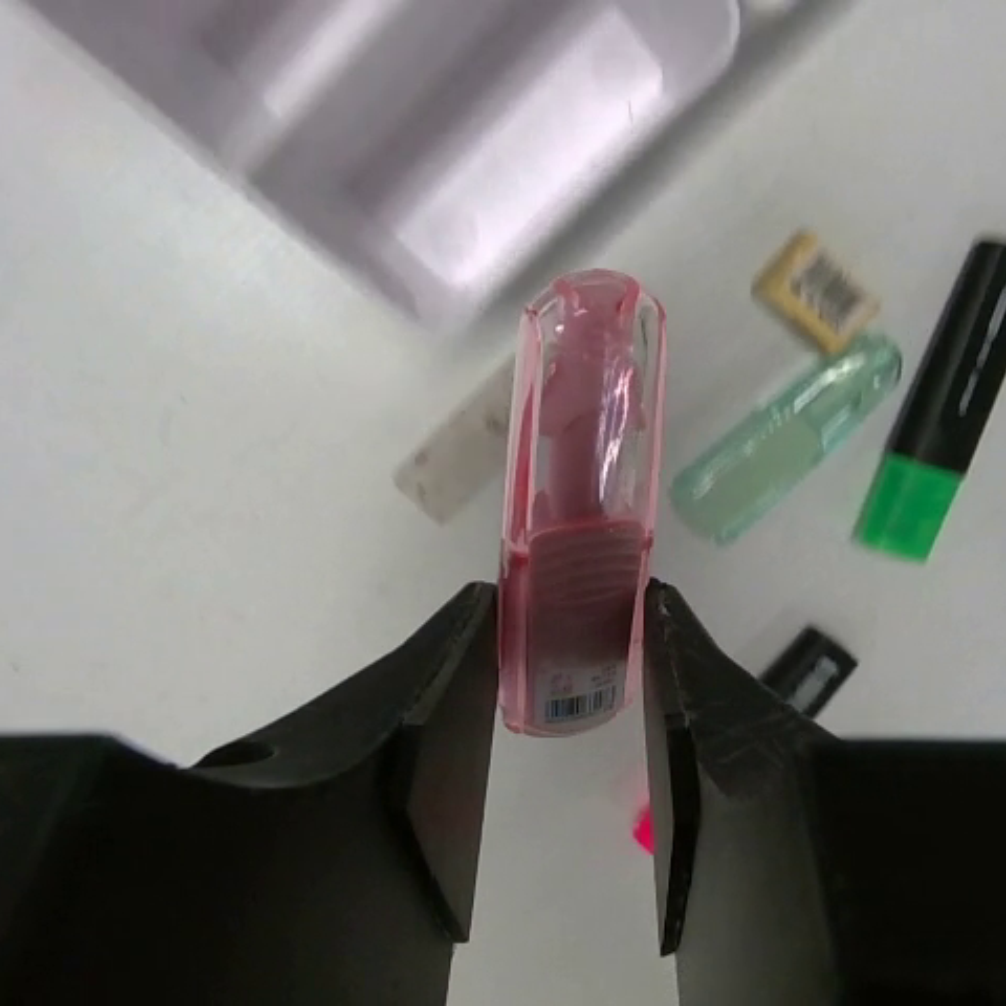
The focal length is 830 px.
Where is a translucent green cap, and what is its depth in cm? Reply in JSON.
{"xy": [912, 493], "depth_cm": 26.9}
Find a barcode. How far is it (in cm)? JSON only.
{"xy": [822, 288], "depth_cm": 24.5}
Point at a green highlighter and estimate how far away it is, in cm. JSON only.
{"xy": [935, 439], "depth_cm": 26.4}
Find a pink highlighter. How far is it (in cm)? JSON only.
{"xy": [585, 424], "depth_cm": 12.6}
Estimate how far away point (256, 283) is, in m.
0.239
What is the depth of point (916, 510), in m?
0.270
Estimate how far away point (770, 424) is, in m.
0.262
